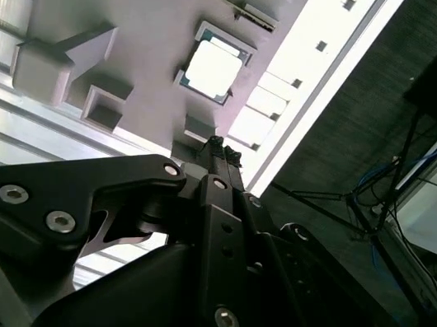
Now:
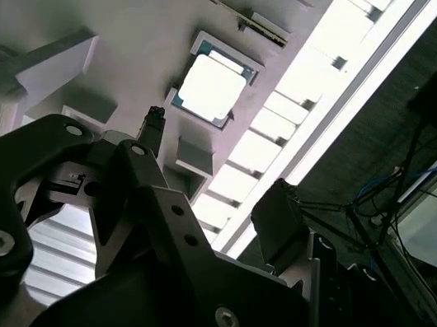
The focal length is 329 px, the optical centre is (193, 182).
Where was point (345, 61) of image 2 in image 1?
[326, 44]
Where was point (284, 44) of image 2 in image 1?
[272, 30]
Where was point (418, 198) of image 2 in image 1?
[416, 186]
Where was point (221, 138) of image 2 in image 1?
[222, 113]
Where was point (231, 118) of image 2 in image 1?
[230, 95]
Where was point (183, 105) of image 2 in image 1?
[189, 84]
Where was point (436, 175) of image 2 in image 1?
[433, 163]
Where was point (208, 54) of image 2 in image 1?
[209, 40]
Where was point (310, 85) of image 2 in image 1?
[298, 66]
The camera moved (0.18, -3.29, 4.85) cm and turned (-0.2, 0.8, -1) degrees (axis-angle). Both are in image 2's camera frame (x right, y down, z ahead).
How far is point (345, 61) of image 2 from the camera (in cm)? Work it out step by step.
In image 1: (326, 44)
Lens distortion: small
Without the rotation = (326, 44) rotated by (0.2, -0.8, 1) degrees = (323, 46)
Parallax in x = 323 - 345 = -22 px
Pixels from centre = 323 - 193 = 130 px
Depth = (focal length × move right - pixels from centre × move ahead) / parallax = (329 × 0.18 - 130 × 4.85) / (-22) = (59.22 - 630.5) / (-22) = -571.28 / (-22) = 26.0 cm
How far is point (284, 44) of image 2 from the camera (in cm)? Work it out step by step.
In image 1: (272, 30)
Lens distortion: small
Without the rotation = (272, 30) rotated by (0.2, -0.8, 1) degrees = (270, 30)
Parallax in x = 270 - 284 = -14 px
Pixels from centre = 270 - 193 = 77 px
Depth = (focal length × move right - pixels from centre × move ahead) / parallax = (329 × 0.18 - 77 × 4.85) / (-14) = (59.22 - 373.45) / (-14) = -314.23 / (-14) = 22.4 cm
